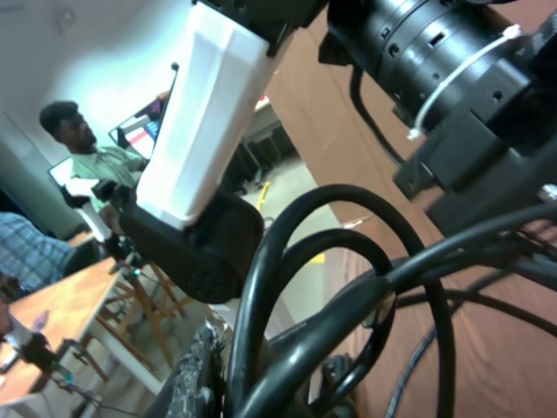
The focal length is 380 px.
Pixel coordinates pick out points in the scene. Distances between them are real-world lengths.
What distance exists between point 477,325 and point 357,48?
558mm

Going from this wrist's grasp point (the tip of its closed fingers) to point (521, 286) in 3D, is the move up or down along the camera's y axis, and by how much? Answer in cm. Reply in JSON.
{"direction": "down", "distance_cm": 8.8}

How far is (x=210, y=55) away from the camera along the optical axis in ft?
0.718

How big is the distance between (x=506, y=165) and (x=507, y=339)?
1.779 feet

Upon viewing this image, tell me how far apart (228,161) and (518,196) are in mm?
192

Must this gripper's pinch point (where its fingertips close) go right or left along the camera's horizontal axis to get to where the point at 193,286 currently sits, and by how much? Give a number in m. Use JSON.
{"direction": "left", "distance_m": 0.071}

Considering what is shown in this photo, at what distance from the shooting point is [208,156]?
0.891ft

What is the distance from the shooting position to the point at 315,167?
94.3 cm

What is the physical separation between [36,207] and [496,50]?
5.177m

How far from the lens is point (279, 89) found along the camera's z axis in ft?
2.780

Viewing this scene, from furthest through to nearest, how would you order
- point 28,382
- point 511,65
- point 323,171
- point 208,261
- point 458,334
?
point 28,382 > point 323,171 > point 458,334 > point 208,261 > point 511,65

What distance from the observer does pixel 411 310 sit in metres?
0.699

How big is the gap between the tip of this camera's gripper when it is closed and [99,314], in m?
1.683

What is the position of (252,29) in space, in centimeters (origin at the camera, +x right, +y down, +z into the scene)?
(-1.5, -9.9, 20.5)

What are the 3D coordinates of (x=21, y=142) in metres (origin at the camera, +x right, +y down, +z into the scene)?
(-3.044, -0.793, 4.143)

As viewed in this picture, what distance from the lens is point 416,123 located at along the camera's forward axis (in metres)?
0.185

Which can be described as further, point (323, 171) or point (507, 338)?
point (323, 171)

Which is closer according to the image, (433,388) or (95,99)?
(433,388)

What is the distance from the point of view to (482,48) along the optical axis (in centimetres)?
16.2

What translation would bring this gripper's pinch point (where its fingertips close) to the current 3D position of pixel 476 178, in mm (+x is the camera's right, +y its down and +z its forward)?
(84, -46, 55)

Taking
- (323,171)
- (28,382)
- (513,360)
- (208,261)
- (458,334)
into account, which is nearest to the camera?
(208,261)

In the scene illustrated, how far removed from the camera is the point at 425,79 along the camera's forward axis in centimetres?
17.3

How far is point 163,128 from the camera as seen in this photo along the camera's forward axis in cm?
27.3

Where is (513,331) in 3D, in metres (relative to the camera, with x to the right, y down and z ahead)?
(0.340, 0.179, 0.583)

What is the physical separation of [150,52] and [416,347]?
13.184 ft

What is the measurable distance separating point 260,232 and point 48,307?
197.8 cm

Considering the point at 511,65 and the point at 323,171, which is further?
the point at 323,171
